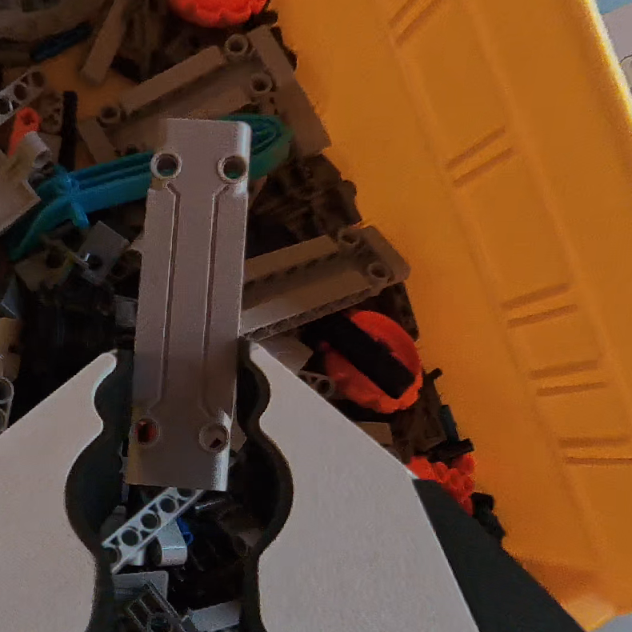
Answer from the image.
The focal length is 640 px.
Depth of point x=406, y=405 from the viewer?
a. 10.9 centimeters
b. 15.6 centimeters
c. 22.3 centimeters
c. 22.3 centimeters
How much extra distance from the camera does the yellow bin located at x=500, y=144 have compared with point x=76, y=392?
a. 9.6 centimeters
b. 17.8 centimeters
a. 9.6 centimeters
What is the direct line distance between the yellow bin located at x=500, y=144 and point x=406, y=405?
a. 5.8 centimeters
b. 8.2 centimeters
c. 11.5 centimeters
d. 4.1 centimeters
b. 8.2 centimeters
Looking at this photo, what's the depth of point x=577, y=584?
a. 11.6 centimeters
b. 6.1 centimeters
c. 21.8 centimeters
c. 21.8 centimeters
For the log: distance between point x=577, y=584 and point x=374, y=334?
a. 6.8 centimeters
b. 10.4 centimeters
b. 10.4 centimeters
From this vantage point, how far off is point x=374, y=334?
a. 34.3 centimeters
b. 23.0 centimeters
b. 23.0 centimeters
